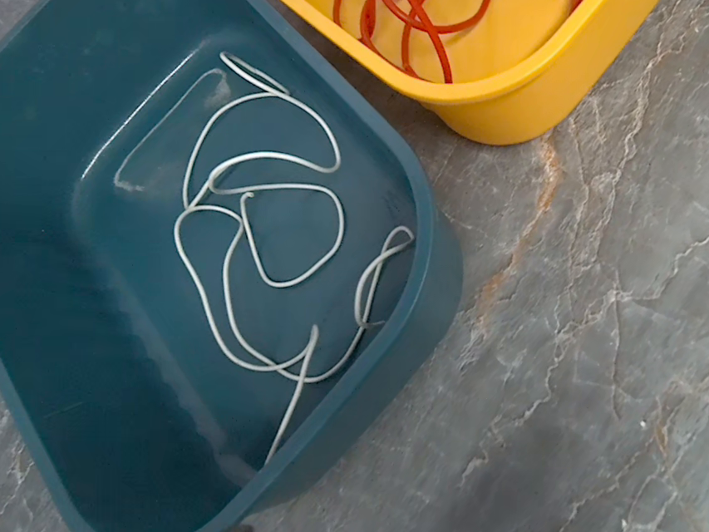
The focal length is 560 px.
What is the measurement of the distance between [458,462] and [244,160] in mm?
181

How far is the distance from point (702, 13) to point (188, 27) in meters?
0.266

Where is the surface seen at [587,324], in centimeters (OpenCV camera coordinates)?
(9.3, 2.3, 21.3)

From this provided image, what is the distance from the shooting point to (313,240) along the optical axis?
11.22 inches

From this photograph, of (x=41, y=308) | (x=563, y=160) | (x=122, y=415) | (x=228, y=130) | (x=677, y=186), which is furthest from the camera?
(x=228, y=130)

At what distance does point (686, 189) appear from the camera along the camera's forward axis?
7.99 inches

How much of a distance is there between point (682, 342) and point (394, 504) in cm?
13.2

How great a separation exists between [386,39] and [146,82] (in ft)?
0.449

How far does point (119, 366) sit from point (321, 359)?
91 millimetres

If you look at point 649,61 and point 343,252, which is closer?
point 649,61

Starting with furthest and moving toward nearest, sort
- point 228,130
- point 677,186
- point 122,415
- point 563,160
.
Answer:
point 228,130 → point 122,415 → point 563,160 → point 677,186

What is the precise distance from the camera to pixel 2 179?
0.338m

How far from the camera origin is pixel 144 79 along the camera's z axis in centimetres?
35.0

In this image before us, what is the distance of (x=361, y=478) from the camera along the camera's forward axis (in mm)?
249

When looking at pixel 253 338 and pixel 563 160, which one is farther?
pixel 253 338

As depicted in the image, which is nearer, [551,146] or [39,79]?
[551,146]

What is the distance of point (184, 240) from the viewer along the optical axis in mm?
324

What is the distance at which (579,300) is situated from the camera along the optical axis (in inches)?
8.54

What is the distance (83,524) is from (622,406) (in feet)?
0.618

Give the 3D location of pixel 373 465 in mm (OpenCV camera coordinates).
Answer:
(10, 78, 248)

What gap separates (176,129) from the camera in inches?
13.63

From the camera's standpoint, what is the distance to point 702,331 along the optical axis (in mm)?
189

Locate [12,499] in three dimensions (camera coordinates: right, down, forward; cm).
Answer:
(-15.5, 10.5, 34.2)
